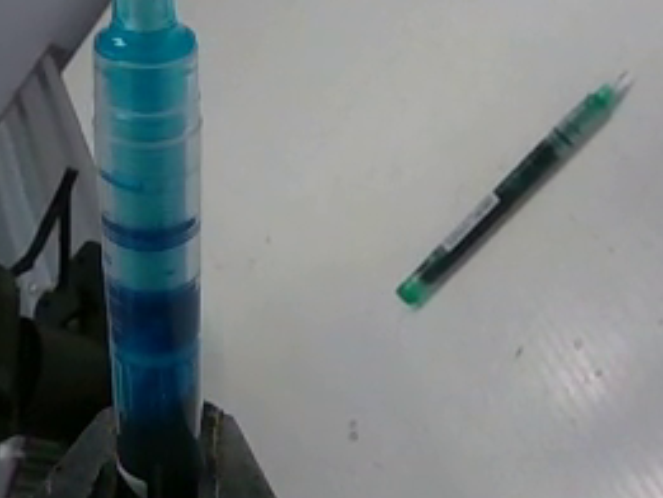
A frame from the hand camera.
The point at column 387, row 275 has a depth from the camera of 44.9 centimetres.
In camera coordinates, the point at column 148, row 67 has a depth of 8.5 centimetres.
Judging by eye, the point at column 438, row 212 is 44.0 centimetres from the camera.
Comparing the point at column 585, row 450 and the point at column 174, row 290, the smaller distance from the camera belongs to the point at column 174, row 290.
The direct distance between the point at column 585, row 450 and the point at column 174, row 290 works out to 29.4 centimetres.
The camera sees the point at column 415, row 6 at a depth of 48.7 centimetres.
